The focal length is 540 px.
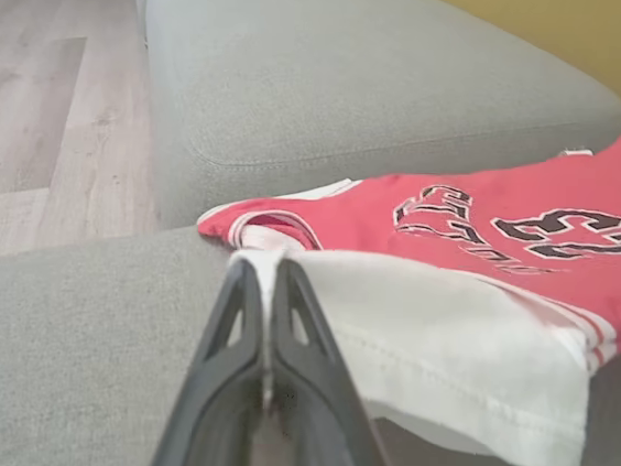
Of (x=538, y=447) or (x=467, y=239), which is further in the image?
(x=467, y=239)

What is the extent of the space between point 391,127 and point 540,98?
0.621 feet

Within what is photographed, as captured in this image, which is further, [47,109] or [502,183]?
[47,109]

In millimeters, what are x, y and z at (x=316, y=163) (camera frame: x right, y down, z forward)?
(6, -72, 557)

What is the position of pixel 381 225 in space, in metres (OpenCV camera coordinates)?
(0.045, -0.005, 0.349)

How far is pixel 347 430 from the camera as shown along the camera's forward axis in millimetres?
69

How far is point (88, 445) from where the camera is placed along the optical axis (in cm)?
23.9

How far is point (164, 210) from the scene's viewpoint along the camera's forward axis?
0.62 meters

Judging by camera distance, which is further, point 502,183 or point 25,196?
point 25,196

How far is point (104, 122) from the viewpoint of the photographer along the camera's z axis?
1414mm

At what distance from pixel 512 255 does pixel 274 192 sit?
28.9 centimetres

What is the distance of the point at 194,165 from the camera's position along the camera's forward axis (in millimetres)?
569

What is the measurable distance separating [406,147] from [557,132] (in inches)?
7.10

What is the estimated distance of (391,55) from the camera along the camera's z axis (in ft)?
2.30

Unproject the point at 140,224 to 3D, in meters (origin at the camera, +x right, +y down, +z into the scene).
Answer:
(-0.331, -0.017, 1.025)

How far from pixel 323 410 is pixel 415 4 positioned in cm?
98.4

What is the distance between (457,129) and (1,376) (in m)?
0.49

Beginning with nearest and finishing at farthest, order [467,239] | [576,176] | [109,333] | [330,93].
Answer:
[109,333] < [467,239] < [576,176] < [330,93]

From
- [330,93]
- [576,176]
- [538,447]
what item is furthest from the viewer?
[330,93]

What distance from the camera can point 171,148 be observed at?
627 millimetres

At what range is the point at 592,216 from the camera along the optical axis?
1.160 ft

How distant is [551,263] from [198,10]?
0.85 m

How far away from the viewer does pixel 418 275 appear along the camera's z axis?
136 mm
